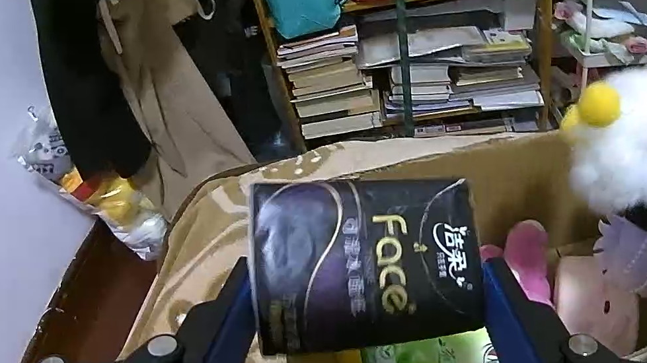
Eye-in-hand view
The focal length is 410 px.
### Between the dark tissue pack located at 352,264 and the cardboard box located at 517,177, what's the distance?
17.6 cm

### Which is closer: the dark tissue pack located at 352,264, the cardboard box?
the dark tissue pack

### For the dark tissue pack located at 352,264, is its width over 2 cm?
yes

